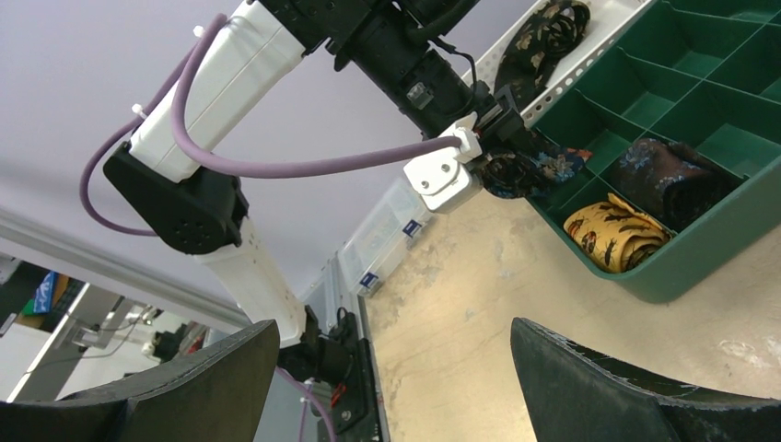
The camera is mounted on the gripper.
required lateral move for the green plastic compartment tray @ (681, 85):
right
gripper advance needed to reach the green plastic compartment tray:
298 mm
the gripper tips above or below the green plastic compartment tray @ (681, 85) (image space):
below
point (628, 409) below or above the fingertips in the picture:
below
